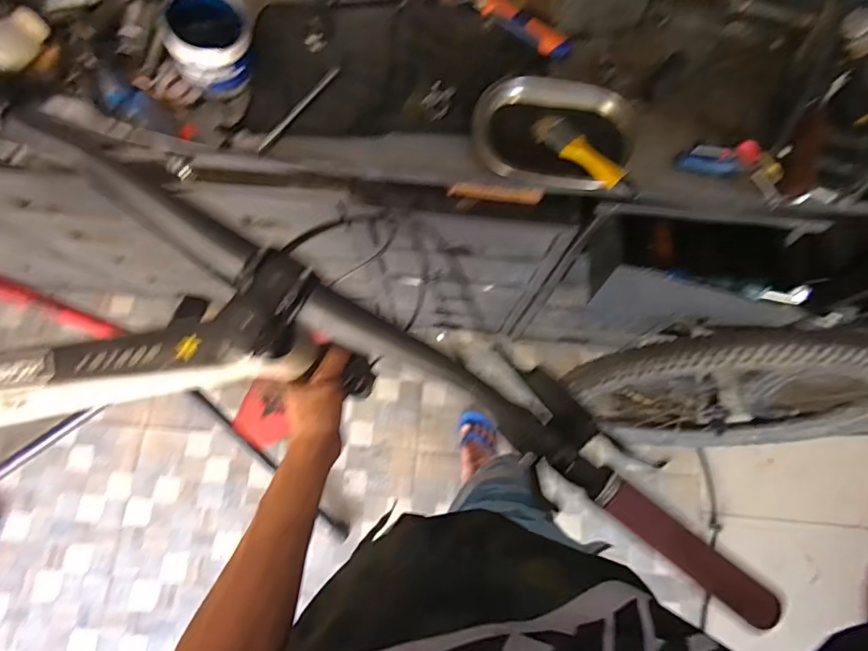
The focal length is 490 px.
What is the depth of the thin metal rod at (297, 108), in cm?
69.2
